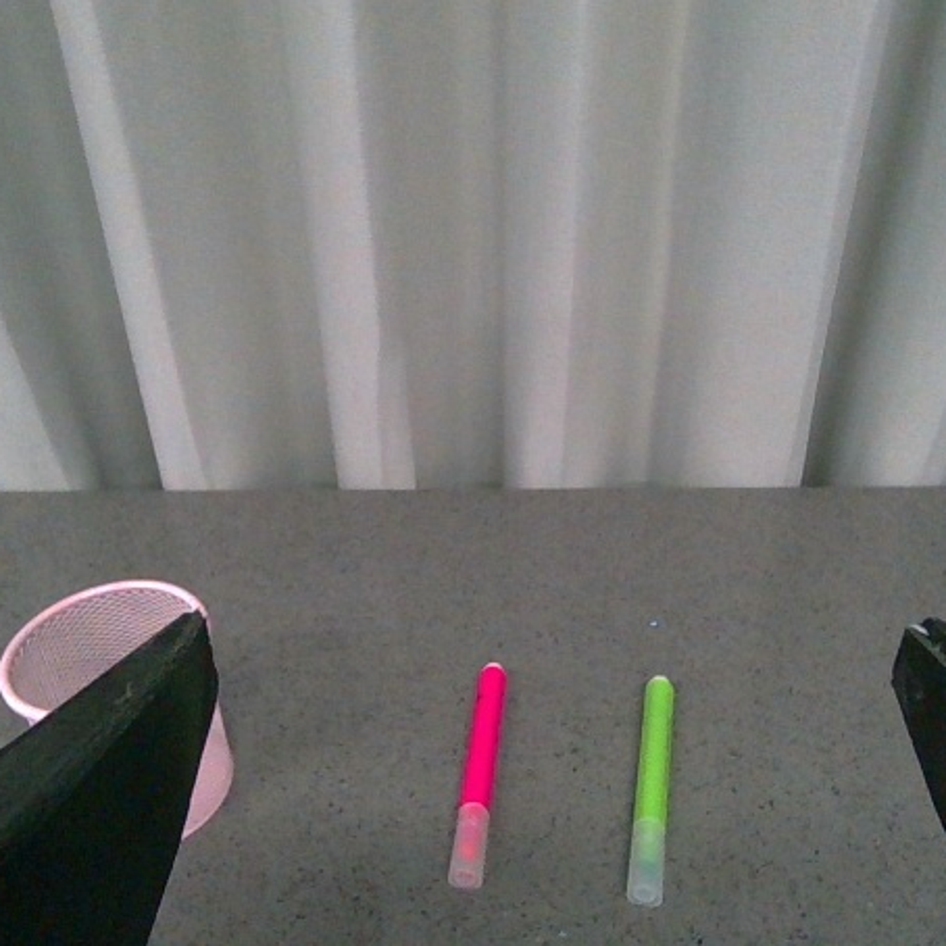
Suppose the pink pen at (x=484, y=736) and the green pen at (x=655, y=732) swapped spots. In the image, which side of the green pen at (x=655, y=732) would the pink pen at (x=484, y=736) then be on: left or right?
right
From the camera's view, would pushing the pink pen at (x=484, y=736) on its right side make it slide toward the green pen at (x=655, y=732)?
no
